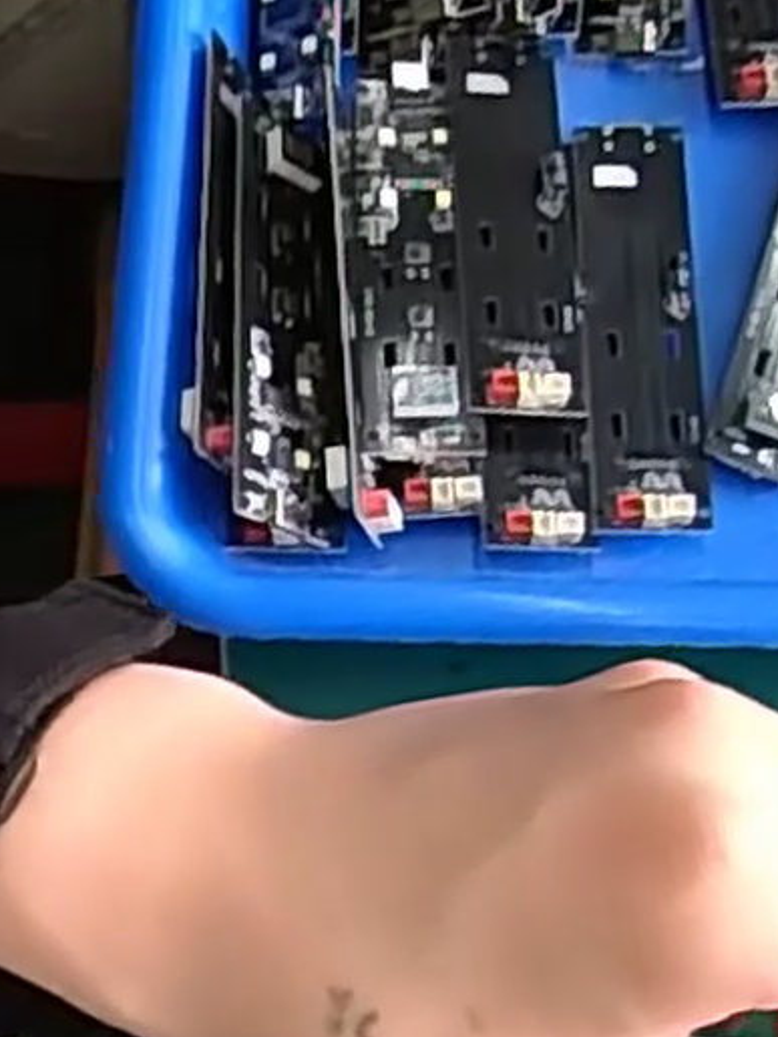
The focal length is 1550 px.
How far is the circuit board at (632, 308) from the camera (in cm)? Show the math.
Opposite edges: (625, 127), (650, 536)
Real size ≈ 8.3 cm
Apparent size = sqrt((650 - 625)^2 + (536 - 127)^2) = 410 px
Depth = focal length * real size / apparent size = 1550 * 8.3 / 410 = 31.4 cm
